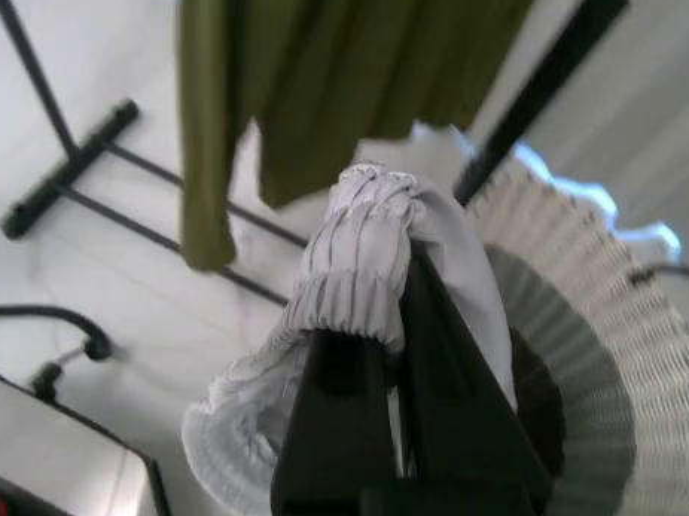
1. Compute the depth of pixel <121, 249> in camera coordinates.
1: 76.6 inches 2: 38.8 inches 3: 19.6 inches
2
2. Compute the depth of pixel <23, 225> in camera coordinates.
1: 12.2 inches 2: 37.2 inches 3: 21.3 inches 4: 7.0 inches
2
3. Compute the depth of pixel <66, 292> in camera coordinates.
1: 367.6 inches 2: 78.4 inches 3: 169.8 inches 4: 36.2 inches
4
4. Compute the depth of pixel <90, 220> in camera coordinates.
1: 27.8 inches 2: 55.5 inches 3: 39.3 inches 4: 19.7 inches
3
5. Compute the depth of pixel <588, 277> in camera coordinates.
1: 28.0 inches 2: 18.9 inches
1
